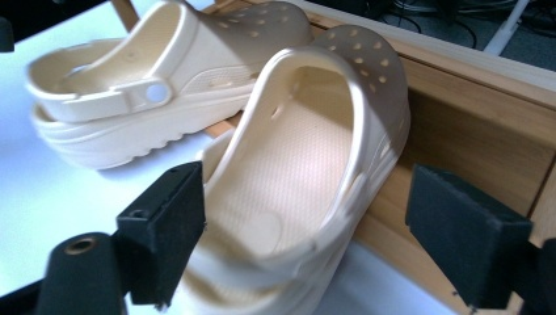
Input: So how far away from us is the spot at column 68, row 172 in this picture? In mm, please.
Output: 269 mm
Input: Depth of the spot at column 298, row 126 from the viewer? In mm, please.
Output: 236 mm
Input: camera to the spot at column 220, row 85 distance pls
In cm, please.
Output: 24.7 cm
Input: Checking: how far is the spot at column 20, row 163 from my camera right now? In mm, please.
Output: 284 mm
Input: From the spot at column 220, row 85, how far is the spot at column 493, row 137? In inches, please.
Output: 9.1 in
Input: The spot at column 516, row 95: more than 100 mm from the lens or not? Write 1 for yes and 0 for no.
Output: 1
